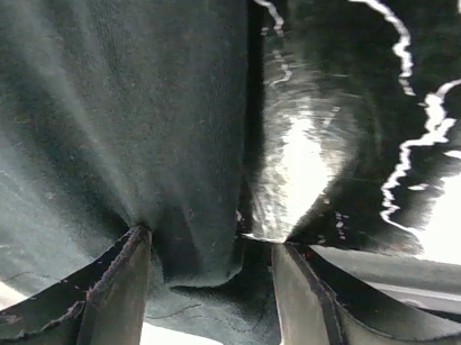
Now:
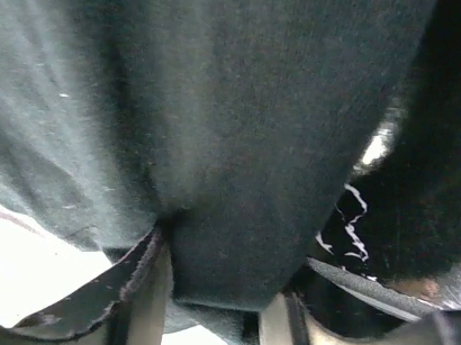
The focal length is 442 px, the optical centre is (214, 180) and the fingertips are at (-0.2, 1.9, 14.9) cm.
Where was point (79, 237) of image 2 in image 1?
[19, 281]
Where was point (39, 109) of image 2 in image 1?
out of view
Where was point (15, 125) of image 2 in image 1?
out of view
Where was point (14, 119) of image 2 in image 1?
out of view
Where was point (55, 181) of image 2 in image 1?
out of view
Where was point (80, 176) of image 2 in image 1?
[4, 214]
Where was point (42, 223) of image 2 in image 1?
out of view
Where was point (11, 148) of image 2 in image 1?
out of view
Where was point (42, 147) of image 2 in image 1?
out of view
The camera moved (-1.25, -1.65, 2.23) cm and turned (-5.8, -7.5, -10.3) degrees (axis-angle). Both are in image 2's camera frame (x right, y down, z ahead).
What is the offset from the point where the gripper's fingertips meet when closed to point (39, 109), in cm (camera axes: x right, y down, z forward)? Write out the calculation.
Match in image 1: out of view, so can't triangulate
Depth by eye ≈ 13.3 cm
Right of the camera = (x − centre x) × depth ÷ focal length = (39 − 214) × 13.3 ÷ 442 = -5.3 cm
Down from the camera = (y − centre y) × depth ÷ focal length = (109 − 180) × 13.3 ÷ 442 = -2.1 cm
Offset = (right, down, depth) − fingertips = (-5.3, -2.1, 13.3) − (-0.2, 1.9, 14.9) = (-5.1, -4.0, -1.6) cm
Between the fingers? no
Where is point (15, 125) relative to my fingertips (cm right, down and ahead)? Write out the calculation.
Match in image 1: out of view, so can't triangulate
Depth by eye ≈ 14.7 cm
Right of the camera = (x − centre x) × depth ÷ focal length = (15 − 214) × 14.7 ÷ 442 = -6.6 cm
Down from the camera = (y − centre y) × depth ÷ focal length = (125 − 180) × 14.7 ÷ 442 = -1.8 cm
Offset = (right, down, depth) − fingertips = (-6.6, -1.8, 14.7) − (-0.2, 1.9, 14.9) = (-6.4, -3.7, -0.2) cm
Between the fingers? no
